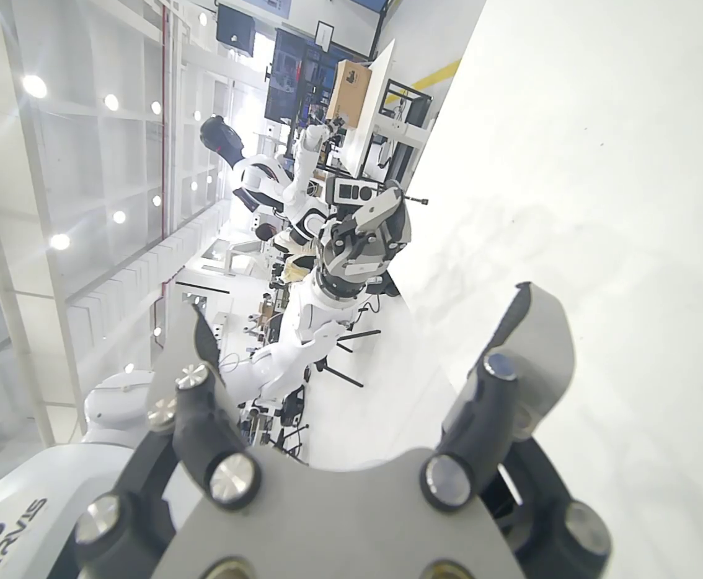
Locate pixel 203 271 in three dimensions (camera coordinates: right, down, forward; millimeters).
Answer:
(-2507, -312, 4807)

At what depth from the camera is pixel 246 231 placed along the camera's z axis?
541.6 centimetres

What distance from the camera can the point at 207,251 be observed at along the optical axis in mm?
5161

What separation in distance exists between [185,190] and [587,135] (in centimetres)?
599.3

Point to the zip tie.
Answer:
(417, 200)

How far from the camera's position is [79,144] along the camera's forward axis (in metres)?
3.343

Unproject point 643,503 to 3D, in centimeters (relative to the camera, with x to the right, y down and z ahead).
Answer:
(16.9, 12.3, 15.3)

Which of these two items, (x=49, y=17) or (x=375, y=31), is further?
(x=375, y=31)

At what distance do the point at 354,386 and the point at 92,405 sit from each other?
237.9 centimetres

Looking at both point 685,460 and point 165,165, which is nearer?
point 685,460

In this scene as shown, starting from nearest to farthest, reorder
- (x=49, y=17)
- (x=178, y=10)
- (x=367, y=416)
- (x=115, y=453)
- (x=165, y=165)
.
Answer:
1. (x=115, y=453)
2. (x=367, y=416)
3. (x=49, y=17)
4. (x=178, y=10)
5. (x=165, y=165)

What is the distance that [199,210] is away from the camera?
5.344 m

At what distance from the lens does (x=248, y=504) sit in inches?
2.41

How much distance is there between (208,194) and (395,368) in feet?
16.782

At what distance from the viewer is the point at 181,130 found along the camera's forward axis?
14.866 feet

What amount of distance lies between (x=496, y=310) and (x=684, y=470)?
0.171 metres

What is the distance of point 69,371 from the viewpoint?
3.179 m

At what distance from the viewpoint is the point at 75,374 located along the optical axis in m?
3.255
